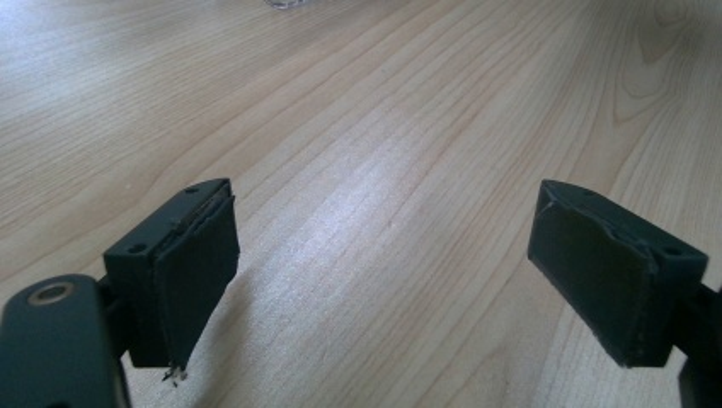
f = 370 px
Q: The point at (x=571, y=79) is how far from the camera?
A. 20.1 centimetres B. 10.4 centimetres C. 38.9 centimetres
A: A. 20.1 centimetres
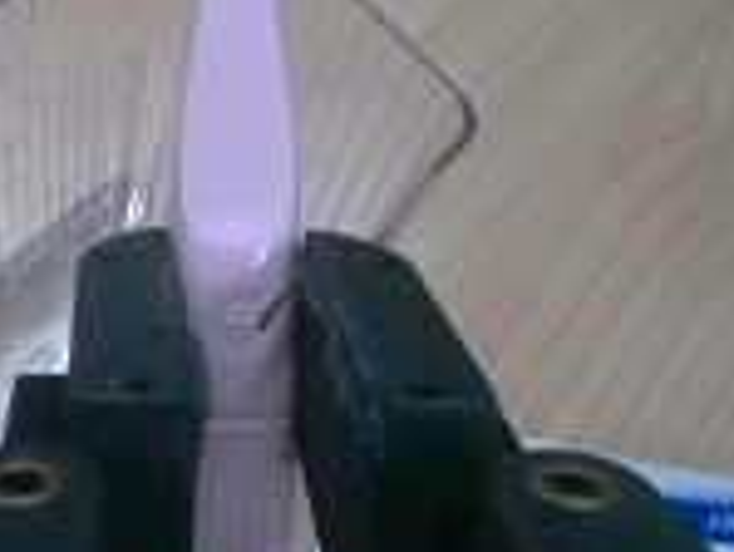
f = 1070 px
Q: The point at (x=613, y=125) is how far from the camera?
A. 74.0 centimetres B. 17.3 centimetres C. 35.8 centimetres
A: C. 35.8 centimetres
